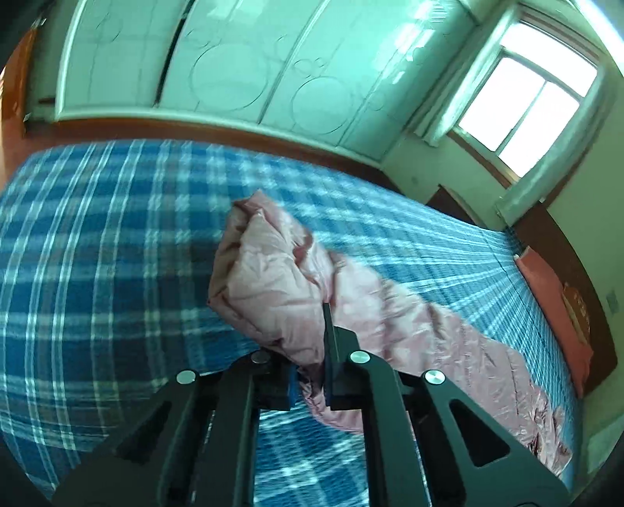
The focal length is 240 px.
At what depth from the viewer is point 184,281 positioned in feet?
0.47

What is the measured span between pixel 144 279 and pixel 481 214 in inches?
78.01

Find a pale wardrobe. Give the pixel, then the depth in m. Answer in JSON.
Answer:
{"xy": [234, 66], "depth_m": 1.150}

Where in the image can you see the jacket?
[273, 289]

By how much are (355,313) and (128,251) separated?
177 millimetres

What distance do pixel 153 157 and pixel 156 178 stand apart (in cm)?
4.0

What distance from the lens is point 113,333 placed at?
0.323ft

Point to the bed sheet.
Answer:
(98,254)

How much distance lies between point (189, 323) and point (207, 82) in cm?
166.9

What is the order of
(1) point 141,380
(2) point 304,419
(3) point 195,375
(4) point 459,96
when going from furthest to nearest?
1. (4) point 459,96
2. (2) point 304,419
3. (1) point 141,380
4. (3) point 195,375

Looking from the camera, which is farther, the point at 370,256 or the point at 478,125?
the point at 478,125

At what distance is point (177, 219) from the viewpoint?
0.564 ft

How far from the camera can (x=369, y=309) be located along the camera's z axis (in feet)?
0.64

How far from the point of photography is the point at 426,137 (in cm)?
174.1

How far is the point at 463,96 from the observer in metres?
1.39

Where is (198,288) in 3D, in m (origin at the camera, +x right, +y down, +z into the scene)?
(-0.073, 0.022, 0.145)

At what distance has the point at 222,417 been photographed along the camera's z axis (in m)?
0.05

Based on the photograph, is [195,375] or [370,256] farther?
[370,256]

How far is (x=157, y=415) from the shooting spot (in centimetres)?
4.5

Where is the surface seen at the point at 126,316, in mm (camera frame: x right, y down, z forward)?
(-109, 37, 109)
